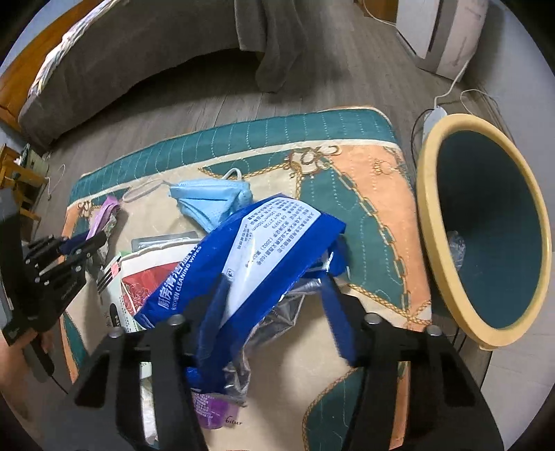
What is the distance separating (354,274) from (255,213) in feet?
0.292

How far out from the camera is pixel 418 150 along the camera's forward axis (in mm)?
420

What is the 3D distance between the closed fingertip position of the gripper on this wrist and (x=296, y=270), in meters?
0.025

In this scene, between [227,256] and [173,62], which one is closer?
[227,256]

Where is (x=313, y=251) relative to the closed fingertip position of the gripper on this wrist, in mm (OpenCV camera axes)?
(20, -23, -13)

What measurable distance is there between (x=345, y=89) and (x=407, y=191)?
51.4 centimetres

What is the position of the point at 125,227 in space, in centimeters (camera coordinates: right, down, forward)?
(-17.9, 0.0, 21.1)

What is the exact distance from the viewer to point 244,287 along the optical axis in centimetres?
10.5

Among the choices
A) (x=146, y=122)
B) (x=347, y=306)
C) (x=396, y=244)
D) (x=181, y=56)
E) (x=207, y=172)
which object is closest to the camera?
(x=347, y=306)

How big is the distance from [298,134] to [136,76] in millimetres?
764

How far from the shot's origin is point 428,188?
13.4 centimetres

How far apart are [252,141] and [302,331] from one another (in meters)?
0.176

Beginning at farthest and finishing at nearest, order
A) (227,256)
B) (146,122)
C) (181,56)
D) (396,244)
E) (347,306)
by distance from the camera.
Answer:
(146,122)
(181,56)
(396,244)
(227,256)
(347,306)

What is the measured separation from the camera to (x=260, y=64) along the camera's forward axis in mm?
473

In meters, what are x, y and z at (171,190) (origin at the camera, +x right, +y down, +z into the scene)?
(-0.093, -0.033, 0.175)

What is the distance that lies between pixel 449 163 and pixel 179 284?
1.101ft

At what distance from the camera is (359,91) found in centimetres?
49.9

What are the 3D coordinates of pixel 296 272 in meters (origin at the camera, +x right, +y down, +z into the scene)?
(0.011, 0.024, 0.112)

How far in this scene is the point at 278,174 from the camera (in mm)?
187

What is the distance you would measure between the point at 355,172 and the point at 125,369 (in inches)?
7.95

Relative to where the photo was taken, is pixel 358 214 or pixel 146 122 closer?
pixel 358 214

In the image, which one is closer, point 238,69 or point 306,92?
point 306,92

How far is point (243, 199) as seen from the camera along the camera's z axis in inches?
6.25

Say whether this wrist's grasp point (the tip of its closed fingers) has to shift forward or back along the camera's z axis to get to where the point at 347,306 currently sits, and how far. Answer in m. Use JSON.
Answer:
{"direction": "back", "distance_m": 0.046}

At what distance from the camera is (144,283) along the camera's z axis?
0.152 m

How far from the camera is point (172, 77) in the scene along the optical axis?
2.207 feet

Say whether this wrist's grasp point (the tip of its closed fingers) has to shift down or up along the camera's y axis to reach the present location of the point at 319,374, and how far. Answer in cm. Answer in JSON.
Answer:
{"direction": "down", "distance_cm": 8.0}
